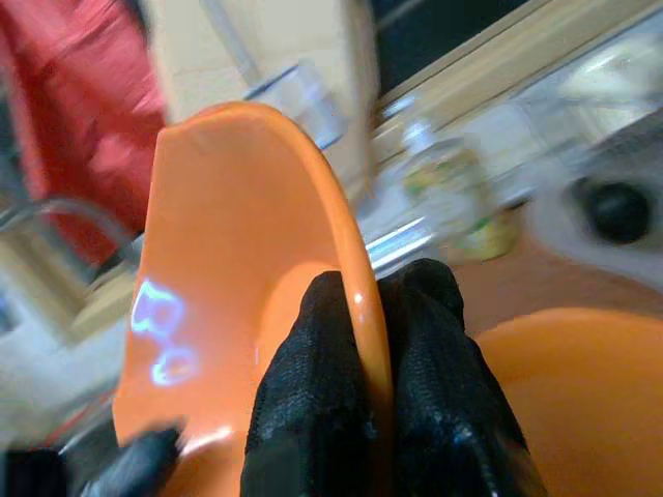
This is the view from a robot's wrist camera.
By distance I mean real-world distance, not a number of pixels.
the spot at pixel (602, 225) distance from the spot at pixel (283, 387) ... 31.1 cm
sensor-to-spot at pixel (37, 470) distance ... 23.3 cm
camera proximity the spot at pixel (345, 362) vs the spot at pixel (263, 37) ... the spot at pixel (345, 362)
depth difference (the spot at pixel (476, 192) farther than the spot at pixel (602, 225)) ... 11.6 cm
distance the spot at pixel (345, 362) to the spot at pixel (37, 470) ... 26.2 cm
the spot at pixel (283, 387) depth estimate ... 6.0 cm
